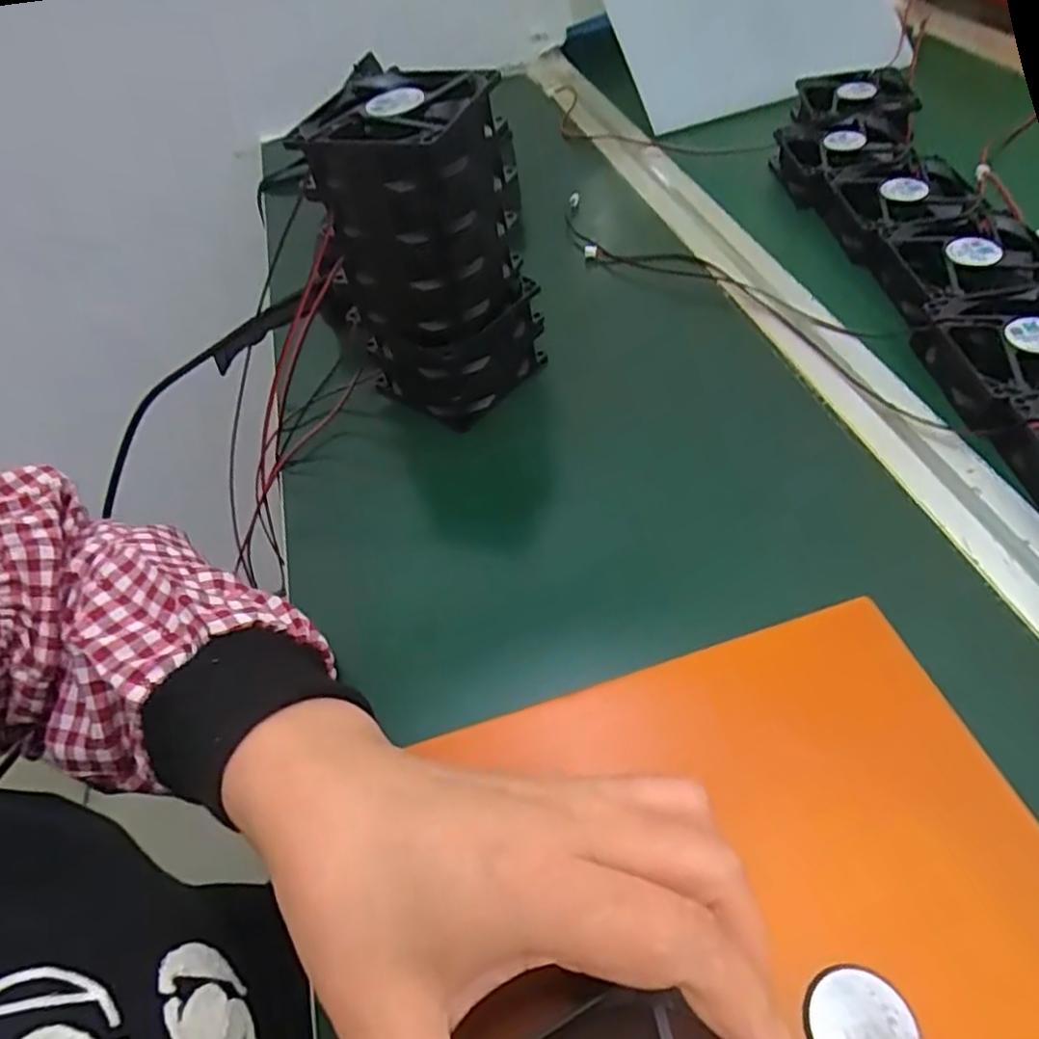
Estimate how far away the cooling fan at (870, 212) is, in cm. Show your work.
Opposite edges: (830, 231), (952, 167)
True size ≈ 9.3 cm
Apparent size = √((952 - 830)² + (231 - 167)²) = 138 px
Focal length ≈ 680 px
Distance from the camera = focal length · true size / apparent size = 680 · 9.3 / 138 = 45.8 cm
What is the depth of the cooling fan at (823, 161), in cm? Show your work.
Opposite edges: (772, 153), (901, 152)
True size ≈ 9.6 cm
Apparent size = √((901 - 772)² + (153 - 152)²) = 129 px
Distance from the camera = focal length · true size / apparent size = 680 · 9.6 / 129 = 50.6 cm
